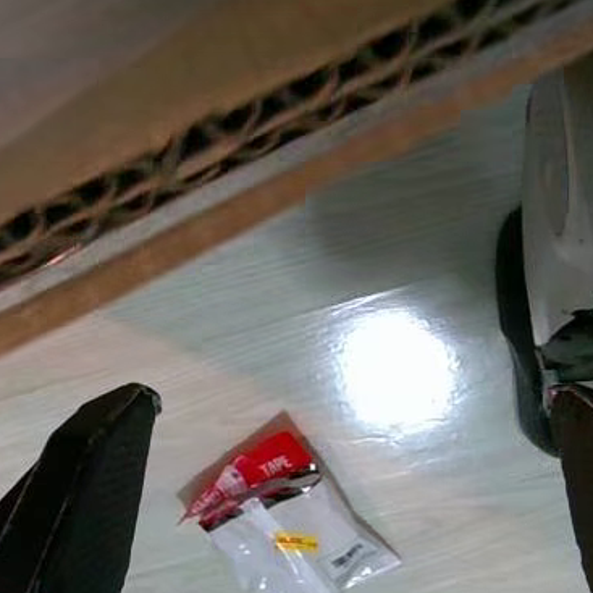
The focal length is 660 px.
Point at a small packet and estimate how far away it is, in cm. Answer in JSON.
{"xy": [275, 513], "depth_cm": 52.1}
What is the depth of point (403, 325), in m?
0.49
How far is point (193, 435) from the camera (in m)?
0.52
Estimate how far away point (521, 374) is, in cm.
48.8
